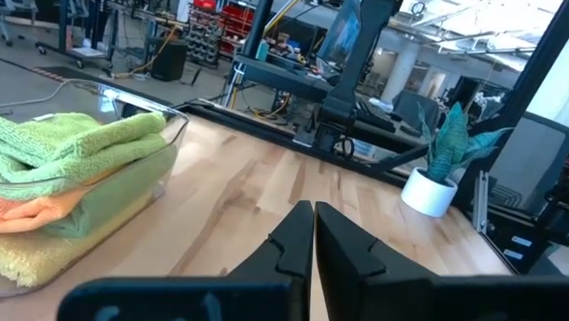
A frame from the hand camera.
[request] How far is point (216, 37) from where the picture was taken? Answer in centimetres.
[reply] 360.9 centimetres
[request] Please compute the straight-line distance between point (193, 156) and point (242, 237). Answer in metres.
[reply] 0.159 metres
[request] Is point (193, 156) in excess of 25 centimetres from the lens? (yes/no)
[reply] yes
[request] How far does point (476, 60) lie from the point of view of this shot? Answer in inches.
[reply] 109.9 inches
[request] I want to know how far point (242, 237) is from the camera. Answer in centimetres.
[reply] 31.0 centimetres
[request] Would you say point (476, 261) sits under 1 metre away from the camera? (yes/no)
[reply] yes
